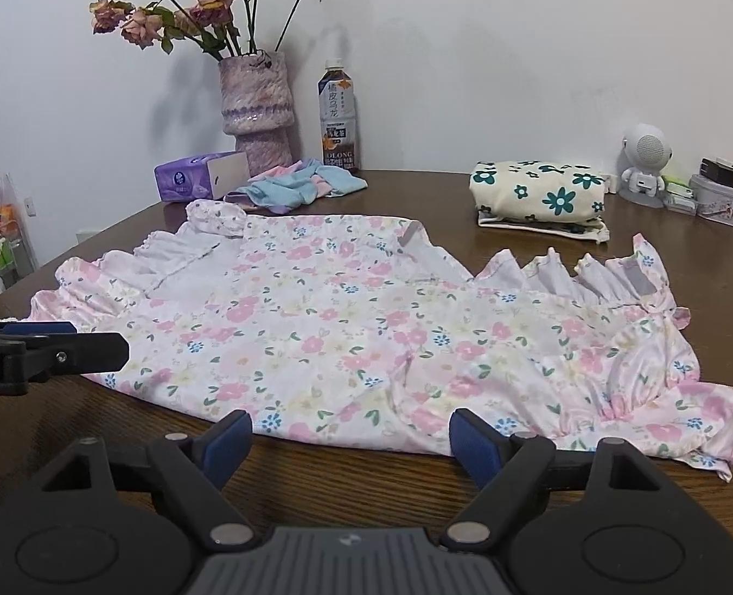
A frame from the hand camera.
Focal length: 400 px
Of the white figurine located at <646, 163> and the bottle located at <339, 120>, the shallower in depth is the white figurine.
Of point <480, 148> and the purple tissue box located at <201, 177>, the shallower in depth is the purple tissue box located at <201, 177>.
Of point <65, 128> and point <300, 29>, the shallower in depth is point <300, 29>.
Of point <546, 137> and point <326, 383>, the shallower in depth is point <326, 383>.
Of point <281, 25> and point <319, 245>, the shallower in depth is point <319, 245>.
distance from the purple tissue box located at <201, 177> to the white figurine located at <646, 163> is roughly 70.2 centimetres
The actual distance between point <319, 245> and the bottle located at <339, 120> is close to 37.7 centimetres.
